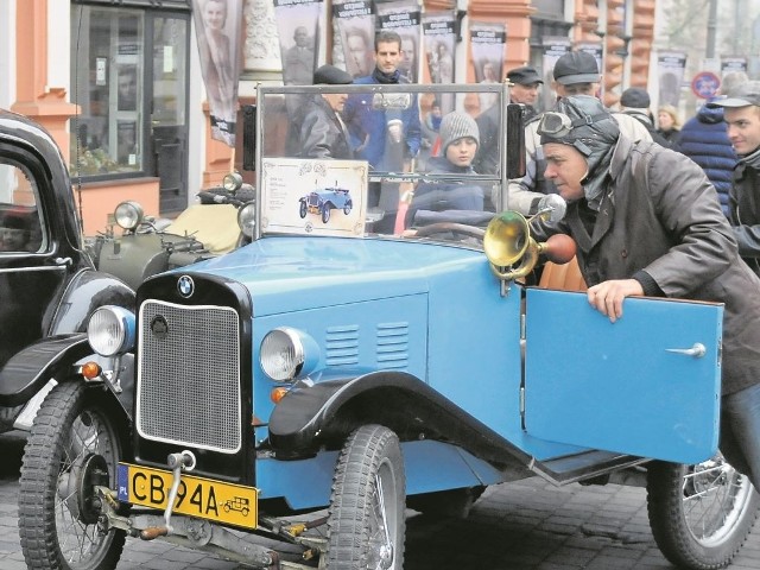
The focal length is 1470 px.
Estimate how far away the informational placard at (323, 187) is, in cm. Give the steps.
Edges: (258, 197), (367, 197)
Actual size ≈ 40.4 cm
Size in the image = 367 − 258 = 109 px
Depth = focal length × actual size / size in the image = 1470 × 40.4 / 109 = 544.8 cm
